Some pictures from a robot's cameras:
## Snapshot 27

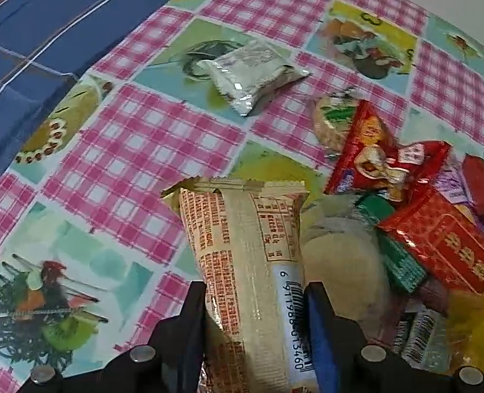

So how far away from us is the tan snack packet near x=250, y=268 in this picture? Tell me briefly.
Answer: 4.1 inches or so.
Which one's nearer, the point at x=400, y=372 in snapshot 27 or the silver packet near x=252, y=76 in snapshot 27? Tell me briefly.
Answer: The point at x=400, y=372 in snapshot 27 is closest.
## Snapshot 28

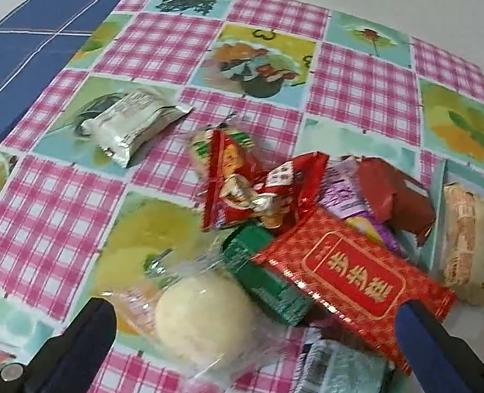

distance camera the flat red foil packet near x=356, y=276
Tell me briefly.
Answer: Its depth is about 7.2 inches.
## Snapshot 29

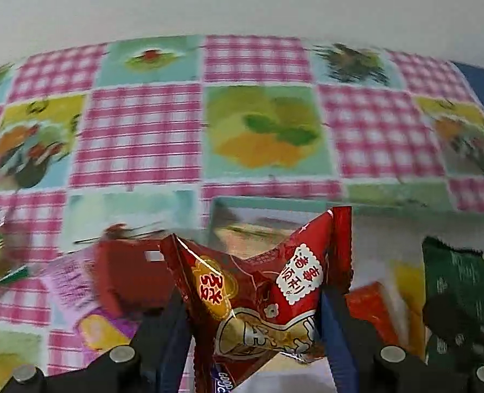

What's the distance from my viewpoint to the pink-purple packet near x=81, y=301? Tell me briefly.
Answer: Estimated at 7.6 inches.
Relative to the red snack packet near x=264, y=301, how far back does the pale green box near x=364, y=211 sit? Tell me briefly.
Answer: Looks like 5.6 inches.
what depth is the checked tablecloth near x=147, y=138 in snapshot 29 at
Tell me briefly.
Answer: Approximately 11.9 inches.
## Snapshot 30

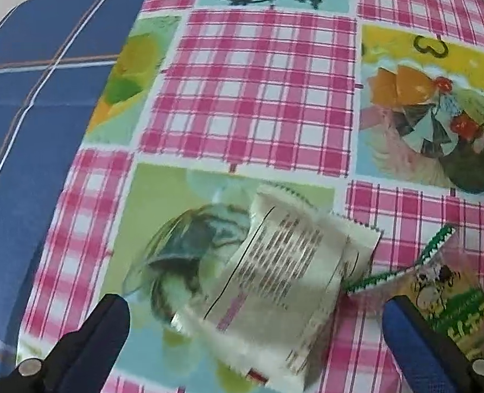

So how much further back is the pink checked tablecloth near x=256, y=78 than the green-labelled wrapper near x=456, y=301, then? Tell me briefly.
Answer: Around 3.1 inches deeper.
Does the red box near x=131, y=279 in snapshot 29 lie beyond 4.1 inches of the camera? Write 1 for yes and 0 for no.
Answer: 1
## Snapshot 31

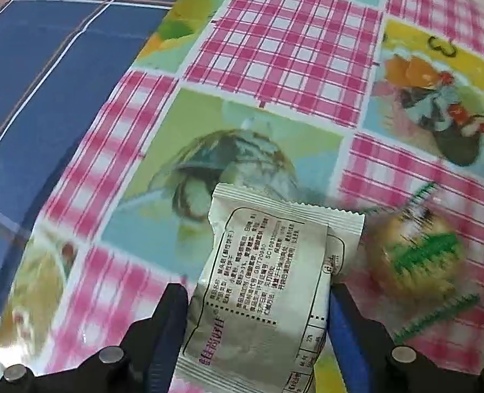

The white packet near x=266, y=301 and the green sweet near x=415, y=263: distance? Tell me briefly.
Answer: The distance is about 3.5 inches.
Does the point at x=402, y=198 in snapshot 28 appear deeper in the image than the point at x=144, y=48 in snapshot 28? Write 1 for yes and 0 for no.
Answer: 0
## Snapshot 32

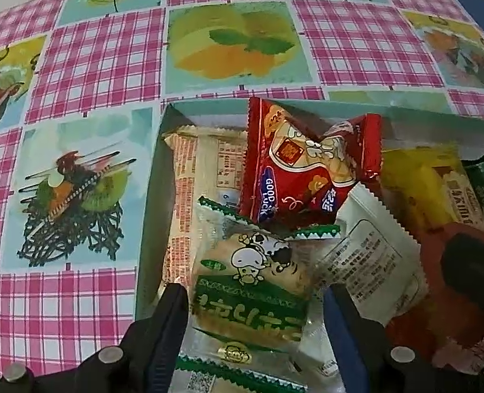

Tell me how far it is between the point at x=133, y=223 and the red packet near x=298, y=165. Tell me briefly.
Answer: Straight line: 4.2 inches.
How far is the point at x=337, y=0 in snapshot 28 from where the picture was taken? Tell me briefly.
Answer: Roughly 15.4 inches.
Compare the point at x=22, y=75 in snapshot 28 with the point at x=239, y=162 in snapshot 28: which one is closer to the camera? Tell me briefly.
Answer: Looks like the point at x=239, y=162 in snapshot 28.
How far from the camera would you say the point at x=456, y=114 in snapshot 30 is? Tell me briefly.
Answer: About 6.7 inches.
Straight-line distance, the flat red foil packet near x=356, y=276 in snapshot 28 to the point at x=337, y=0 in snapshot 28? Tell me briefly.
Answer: They're about 15.3 inches apart.
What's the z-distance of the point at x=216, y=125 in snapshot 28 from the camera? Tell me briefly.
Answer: Somewhere near 11.9 inches.
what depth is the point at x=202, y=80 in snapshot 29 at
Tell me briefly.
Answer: That's 13.5 inches.
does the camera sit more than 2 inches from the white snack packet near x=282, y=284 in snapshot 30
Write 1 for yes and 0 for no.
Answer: 1
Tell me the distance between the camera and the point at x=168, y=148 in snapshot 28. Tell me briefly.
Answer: 11.4 inches or so.
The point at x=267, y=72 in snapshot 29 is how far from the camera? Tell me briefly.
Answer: Maybe 13.9 inches.
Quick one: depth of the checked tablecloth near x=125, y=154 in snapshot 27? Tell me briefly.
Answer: Looks like 9.8 inches.
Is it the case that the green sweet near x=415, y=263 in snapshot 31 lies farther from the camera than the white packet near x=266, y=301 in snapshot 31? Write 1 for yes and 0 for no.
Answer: 1
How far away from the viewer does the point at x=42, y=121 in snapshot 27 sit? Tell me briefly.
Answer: Depth: 10.1 inches.
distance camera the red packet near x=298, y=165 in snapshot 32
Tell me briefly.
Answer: Its depth is about 6.3 inches.
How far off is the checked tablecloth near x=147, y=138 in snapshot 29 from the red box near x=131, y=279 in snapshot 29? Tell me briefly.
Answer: About 6.1 inches.
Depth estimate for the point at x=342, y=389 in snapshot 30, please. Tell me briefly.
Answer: It's roughly 5.1 inches from the lens.
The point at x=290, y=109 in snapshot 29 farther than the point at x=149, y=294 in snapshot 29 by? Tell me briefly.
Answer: Just about 5.3 inches.
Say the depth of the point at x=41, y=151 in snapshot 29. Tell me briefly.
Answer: Depth: 11.6 inches.
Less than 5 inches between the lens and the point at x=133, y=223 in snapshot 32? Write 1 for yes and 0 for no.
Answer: 0
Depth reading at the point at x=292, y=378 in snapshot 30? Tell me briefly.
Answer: It's roughly 5.0 inches from the lens.
